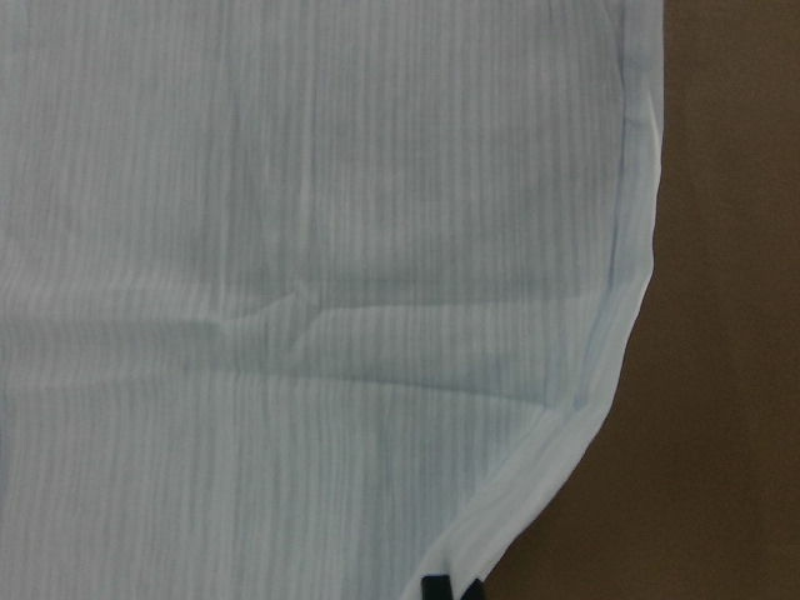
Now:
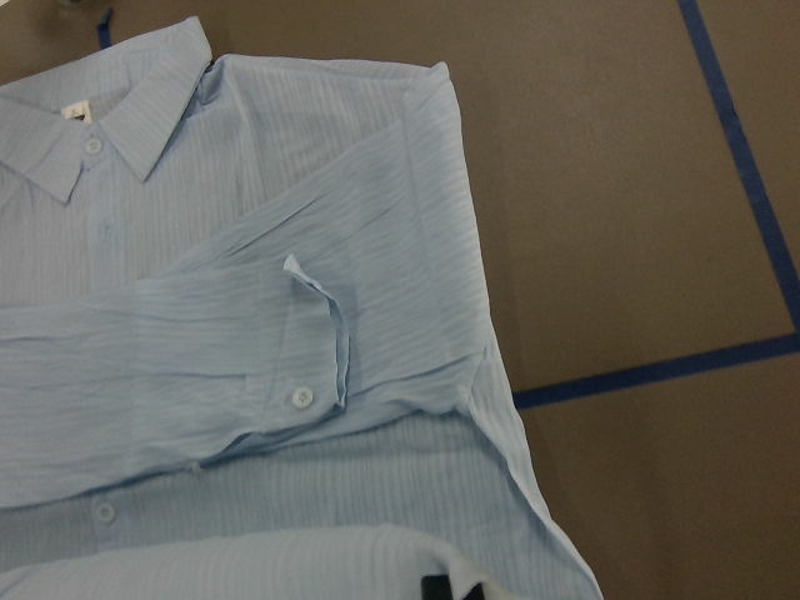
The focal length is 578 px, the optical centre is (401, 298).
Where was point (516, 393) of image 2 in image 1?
out of view
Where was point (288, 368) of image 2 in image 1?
out of view
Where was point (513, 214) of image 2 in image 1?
out of view
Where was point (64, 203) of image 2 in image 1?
out of view
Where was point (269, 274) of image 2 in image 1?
out of view
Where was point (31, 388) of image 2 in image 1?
out of view
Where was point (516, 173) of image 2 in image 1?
out of view
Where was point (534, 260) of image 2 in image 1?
out of view
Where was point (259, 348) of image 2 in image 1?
out of view
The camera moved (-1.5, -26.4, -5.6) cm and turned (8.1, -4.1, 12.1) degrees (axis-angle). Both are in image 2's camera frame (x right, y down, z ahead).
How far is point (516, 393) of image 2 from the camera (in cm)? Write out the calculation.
Same point in image 1: out of view, so can't triangulate
Estimated depth ~ 32.1 cm
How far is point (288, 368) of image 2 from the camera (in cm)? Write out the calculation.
Same point in image 1: out of view, so can't triangulate
Estimated depth ~ 35.4 cm
